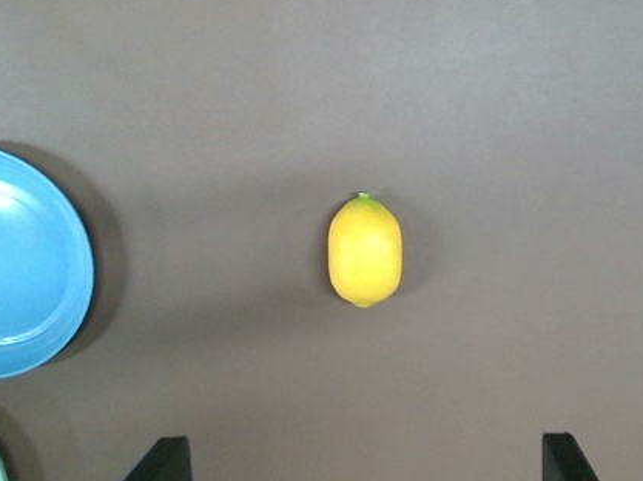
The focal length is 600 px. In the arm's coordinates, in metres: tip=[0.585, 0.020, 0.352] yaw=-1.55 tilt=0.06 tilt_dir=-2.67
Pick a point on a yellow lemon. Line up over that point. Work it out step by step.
Yellow lemon: pixel (364, 232)
Where the gripper would land: (380, 238)
Gap right in the image ~ -0.012 m
Gap up in the image ~ 0.005 m
Image right, in the arm's axes = (cos(yaw), sin(yaw)) = (cos(-1.55), sin(-1.55)) = (0.021, -1.000)
Image up, in the arm's axes = (-sin(yaw), cos(yaw)) = (1.000, 0.021)
Move = gap right * image right + gap up * image up = -0.012 * (0.021, -1.000) + 0.005 * (1.000, 0.021) = (0.005, 0.012) m
Target = tip + move = (0.585, 0.020) + (0.005, 0.012) = (0.590, 0.032) m
Distance to move = sqrt(0.005**2 + 0.012**2) = 0.013 m
Lined up before moving (within 0.02 m)? 0.013 < 0.02, so yes
